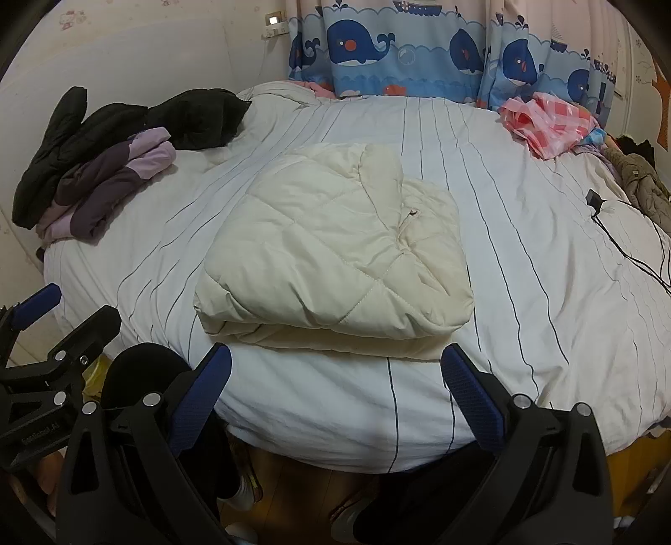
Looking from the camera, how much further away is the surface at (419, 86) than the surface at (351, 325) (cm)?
68.2cm
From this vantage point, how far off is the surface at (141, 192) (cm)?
45.6cm
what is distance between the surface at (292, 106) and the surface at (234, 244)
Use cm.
92.8cm
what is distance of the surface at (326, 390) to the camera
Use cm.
23.2cm
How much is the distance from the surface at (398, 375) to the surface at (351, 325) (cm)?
8.5cm
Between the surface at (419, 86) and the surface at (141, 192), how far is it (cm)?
111.7cm
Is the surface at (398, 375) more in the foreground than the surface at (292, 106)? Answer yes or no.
yes
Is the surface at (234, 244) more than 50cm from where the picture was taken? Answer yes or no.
no
